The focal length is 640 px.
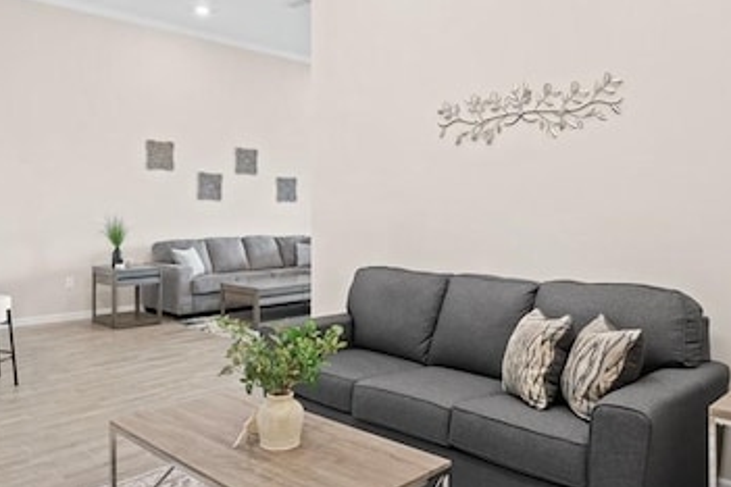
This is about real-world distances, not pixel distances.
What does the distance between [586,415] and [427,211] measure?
73.6 inches

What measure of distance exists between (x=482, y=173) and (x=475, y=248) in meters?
0.44

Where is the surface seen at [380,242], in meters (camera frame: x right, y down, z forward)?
(0.10, -0.01, 4.34)

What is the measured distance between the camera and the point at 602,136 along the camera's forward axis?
3223 mm

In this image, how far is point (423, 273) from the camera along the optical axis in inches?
148

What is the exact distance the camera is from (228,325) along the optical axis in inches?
84.0

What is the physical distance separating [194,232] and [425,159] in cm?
484

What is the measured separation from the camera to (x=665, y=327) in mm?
2717

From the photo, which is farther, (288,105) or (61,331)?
(288,105)

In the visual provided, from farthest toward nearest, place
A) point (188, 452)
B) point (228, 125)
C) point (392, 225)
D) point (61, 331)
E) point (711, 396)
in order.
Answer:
point (228, 125) > point (61, 331) > point (392, 225) > point (711, 396) > point (188, 452)

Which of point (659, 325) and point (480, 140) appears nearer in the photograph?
point (659, 325)

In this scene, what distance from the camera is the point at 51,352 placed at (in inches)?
220

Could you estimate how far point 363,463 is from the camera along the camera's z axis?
6.81 feet

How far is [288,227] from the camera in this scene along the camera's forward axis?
934 cm

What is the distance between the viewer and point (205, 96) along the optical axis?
8064mm

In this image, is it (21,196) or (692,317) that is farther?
(21,196)

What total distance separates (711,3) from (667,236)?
42.0 inches

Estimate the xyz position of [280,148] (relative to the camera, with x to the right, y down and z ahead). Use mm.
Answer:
(-1206, -1352, 9094)

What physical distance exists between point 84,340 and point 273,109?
4.17 metres

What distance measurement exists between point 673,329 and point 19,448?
3314mm

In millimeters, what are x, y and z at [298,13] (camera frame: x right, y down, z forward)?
(-748, -2599, 7189)

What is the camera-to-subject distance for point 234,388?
15.4ft

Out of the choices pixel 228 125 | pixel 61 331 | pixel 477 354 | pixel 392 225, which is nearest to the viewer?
pixel 477 354
